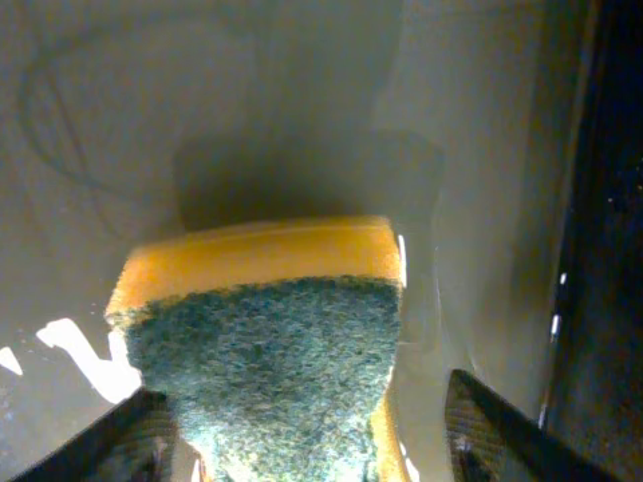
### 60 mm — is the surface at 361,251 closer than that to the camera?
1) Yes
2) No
2

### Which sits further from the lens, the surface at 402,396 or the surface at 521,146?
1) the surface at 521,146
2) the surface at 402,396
2

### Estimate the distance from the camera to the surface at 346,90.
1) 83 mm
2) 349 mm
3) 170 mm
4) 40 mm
1

